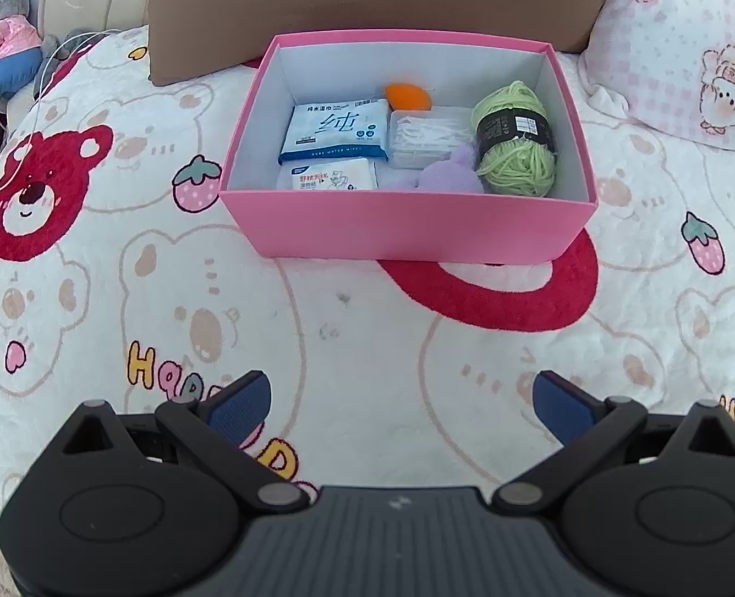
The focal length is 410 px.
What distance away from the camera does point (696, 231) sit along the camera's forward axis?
0.36 m

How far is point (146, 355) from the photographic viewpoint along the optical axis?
346 mm

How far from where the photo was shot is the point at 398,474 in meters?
0.30

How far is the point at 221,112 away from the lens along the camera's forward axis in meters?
0.45

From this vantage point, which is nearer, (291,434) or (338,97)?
(291,434)

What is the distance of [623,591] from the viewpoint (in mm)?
35

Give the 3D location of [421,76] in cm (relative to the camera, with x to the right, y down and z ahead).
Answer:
(5.5, -23.8, 39.1)

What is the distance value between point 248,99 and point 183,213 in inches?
5.92

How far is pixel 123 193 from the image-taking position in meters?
0.41

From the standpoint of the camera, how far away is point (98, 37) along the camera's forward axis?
55.3 centimetres

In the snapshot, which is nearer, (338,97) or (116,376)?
(116,376)

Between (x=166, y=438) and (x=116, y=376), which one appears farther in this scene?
(x=116, y=376)

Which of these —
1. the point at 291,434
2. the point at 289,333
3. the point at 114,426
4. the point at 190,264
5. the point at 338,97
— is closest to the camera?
the point at 114,426

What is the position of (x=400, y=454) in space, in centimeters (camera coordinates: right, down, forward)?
(2.4, 12.2, 30.2)

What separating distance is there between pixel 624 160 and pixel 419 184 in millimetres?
267

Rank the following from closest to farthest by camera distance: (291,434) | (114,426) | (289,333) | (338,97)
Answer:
(114,426), (291,434), (289,333), (338,97)

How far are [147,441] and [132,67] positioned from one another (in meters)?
0.65

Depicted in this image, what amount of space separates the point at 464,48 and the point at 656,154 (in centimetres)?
27.9

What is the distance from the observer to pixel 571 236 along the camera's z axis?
30.3cm

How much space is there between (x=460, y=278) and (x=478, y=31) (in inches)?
13.47

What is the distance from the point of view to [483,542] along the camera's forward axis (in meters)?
0.05

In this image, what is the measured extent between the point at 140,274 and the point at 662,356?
525 millimetres

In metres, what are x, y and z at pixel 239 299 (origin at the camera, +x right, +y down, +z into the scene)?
(-0.117, 0.002, 0.364)
